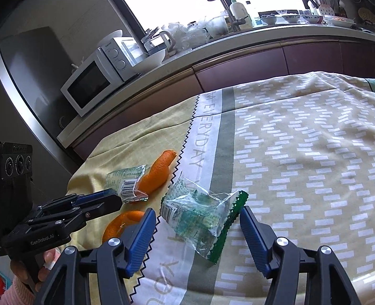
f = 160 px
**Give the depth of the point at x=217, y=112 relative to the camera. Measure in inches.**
Around 10 in

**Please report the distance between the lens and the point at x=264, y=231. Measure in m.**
Around 0.08 m

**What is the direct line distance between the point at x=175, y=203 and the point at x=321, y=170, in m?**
Around 0.13 m

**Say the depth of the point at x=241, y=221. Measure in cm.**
Around 10 cm

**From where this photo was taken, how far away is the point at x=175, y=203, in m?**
Around 0.13 m

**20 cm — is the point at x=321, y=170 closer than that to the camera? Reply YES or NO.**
YES

